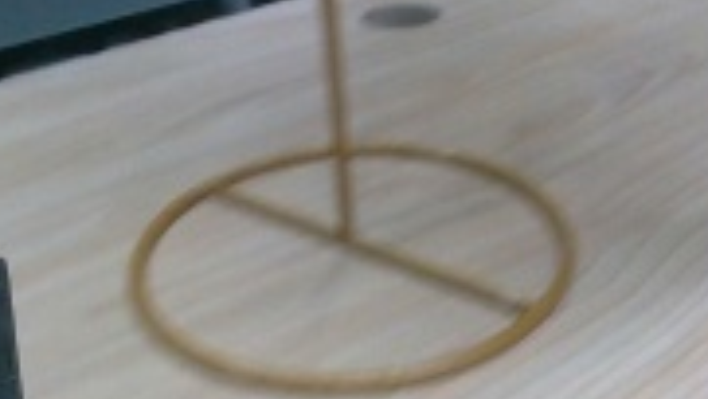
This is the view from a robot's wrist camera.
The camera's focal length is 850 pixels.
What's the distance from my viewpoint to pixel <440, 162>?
0.371 m from the camera.
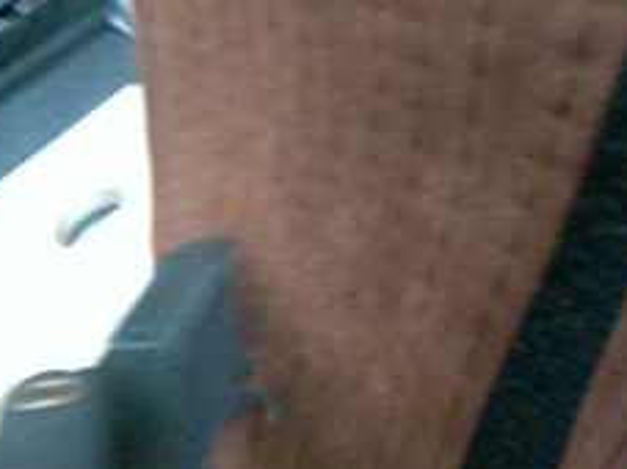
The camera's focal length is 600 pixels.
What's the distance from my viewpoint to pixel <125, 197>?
0.374 m from the camera.
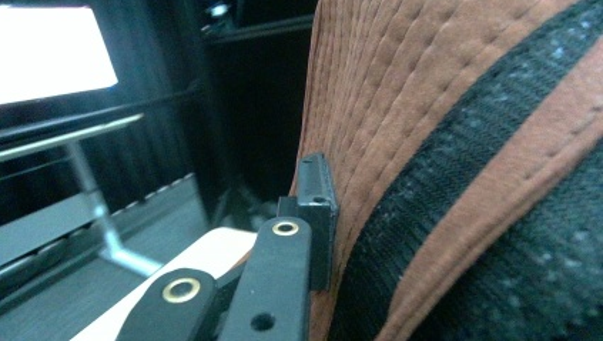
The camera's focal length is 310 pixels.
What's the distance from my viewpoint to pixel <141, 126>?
2.189 m from the camera.
